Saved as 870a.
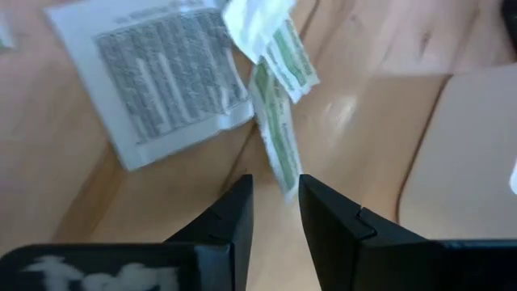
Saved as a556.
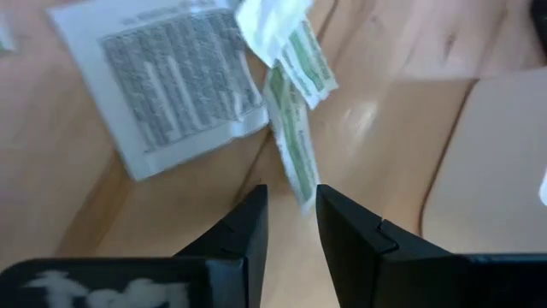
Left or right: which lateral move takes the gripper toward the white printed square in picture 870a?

left

